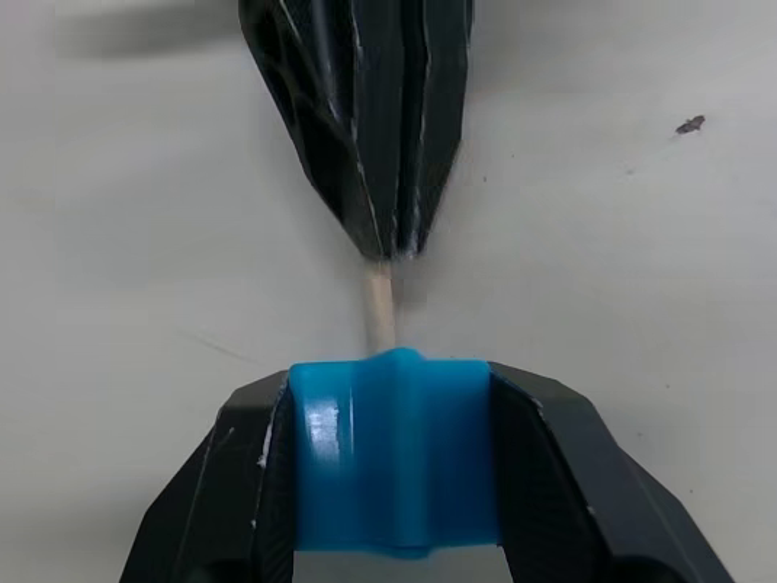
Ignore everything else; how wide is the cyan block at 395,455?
2.8 centimeters

